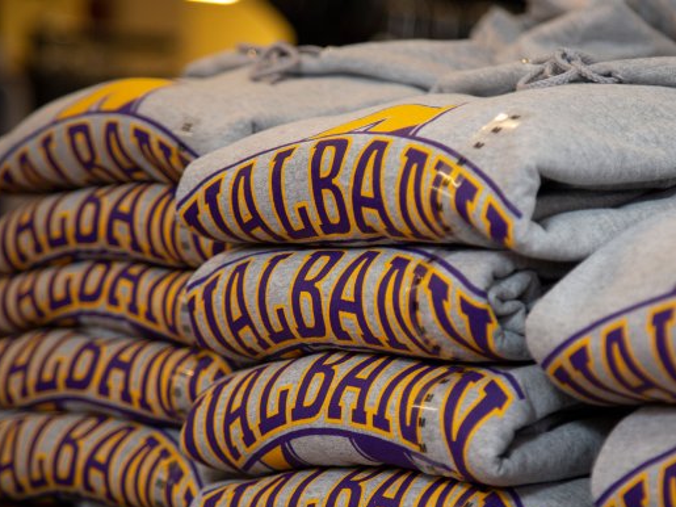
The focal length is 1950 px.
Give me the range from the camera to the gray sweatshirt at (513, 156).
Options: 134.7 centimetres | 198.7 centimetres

134.7 centimetres

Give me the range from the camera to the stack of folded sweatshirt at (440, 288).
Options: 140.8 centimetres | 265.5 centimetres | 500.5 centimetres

140.8 centimetres

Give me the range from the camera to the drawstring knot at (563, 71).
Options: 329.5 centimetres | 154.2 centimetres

154.2 centimetres

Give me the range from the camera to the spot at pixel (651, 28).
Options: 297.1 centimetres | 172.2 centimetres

172.2 centimetres

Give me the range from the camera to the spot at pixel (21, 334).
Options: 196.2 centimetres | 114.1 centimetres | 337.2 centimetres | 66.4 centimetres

196.2 centimetres

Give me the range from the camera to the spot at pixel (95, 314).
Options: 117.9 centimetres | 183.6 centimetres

183.6 centimetres

